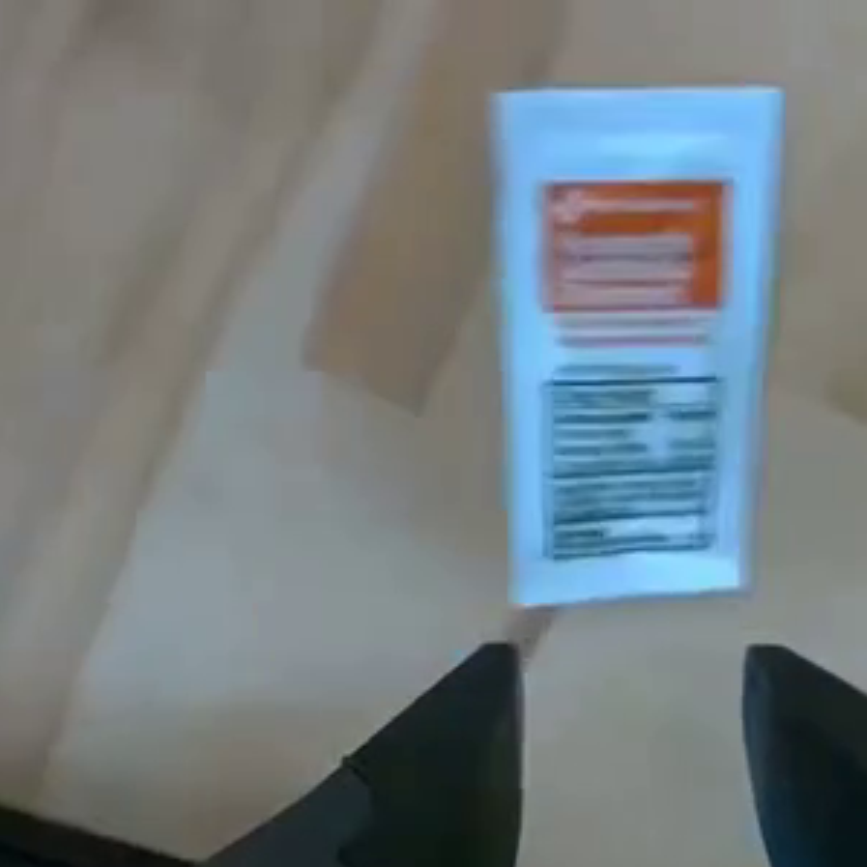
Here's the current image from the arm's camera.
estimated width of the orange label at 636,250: 14 millimetres
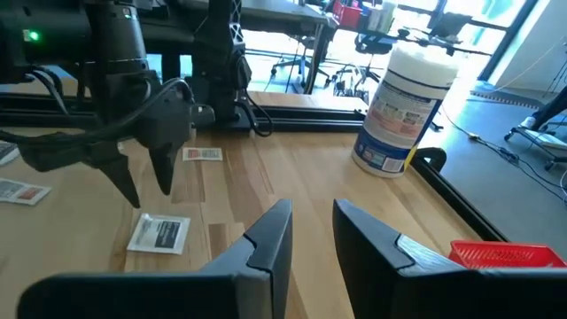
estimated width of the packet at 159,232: 60 millimetres
